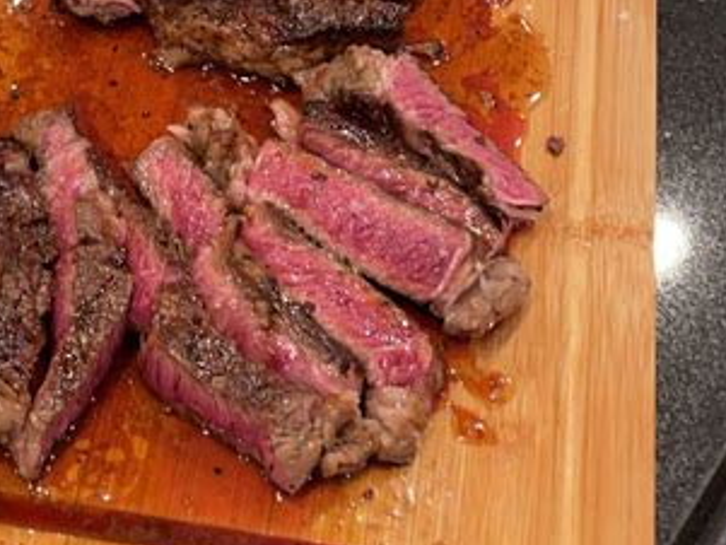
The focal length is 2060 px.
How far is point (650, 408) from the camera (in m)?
0.72
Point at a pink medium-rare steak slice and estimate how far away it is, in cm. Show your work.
Pixel: (75, 285)
Edge pixels: (37, 478), (75, 126)
Size in the image = sqrt((75 - 37)^2 + (478 - 126)^2) = 354 px
Physical size ≈ 12.7 cm
Distance from the camera = focal length * physical size / size in the image = 2060 * 12.7 / 354 = 73.9 cm
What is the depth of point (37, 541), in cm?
69.3
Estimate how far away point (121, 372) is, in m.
0.74
